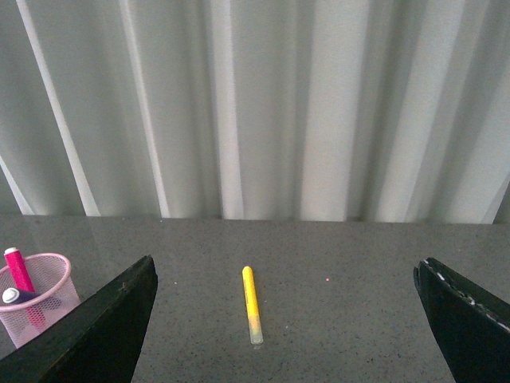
- How close are the fingertips to the cup at column 38, row 306, distance-wise?
(1) 370 millimeters
(2) 208 millimeters
(3) 658 millimeters
(4) 117 millimeters
- 1
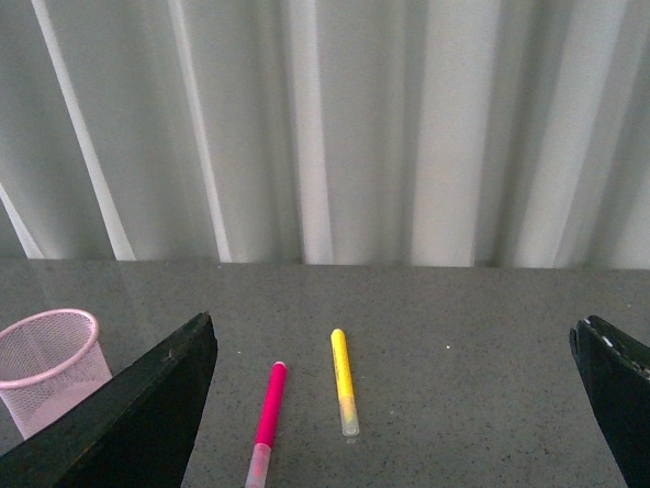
- How close are the fingertips to the pink pen at column 269, row 411, distance-wise?
(1) 586 millimeters
(2) 219 millimeters
(3) 358 millimeters
- 3
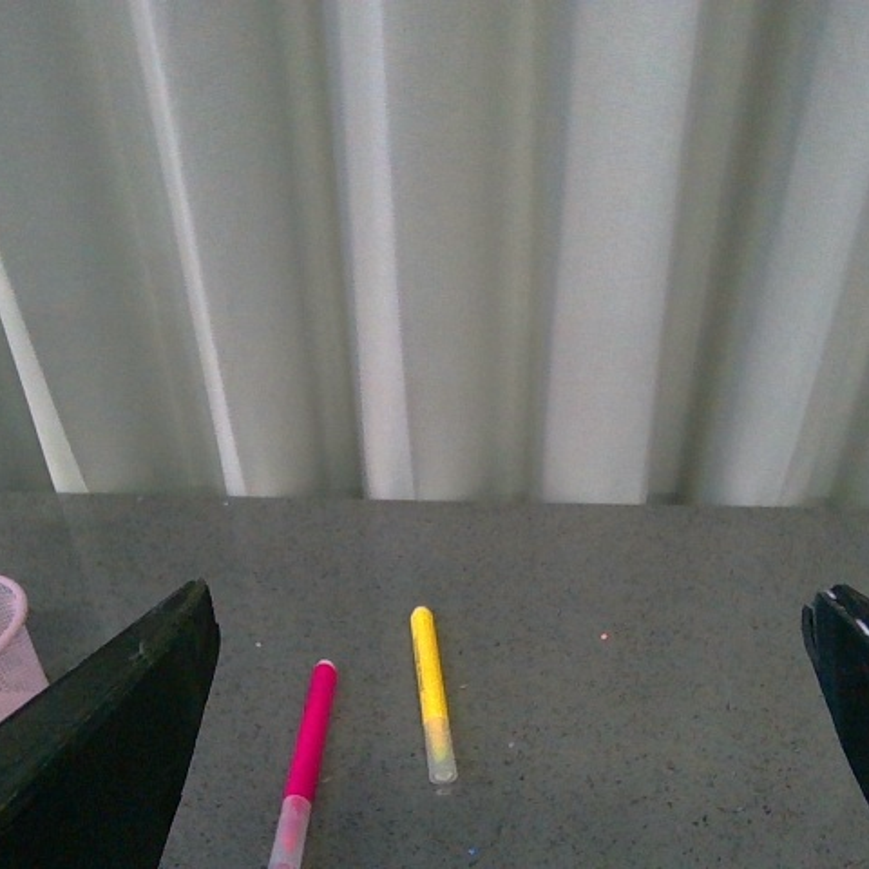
- How close are the fingertips to the pink pen at column 306, row 743, distance-wise?
(1) 722 millimeters
(2) 357 millimeters
- 2
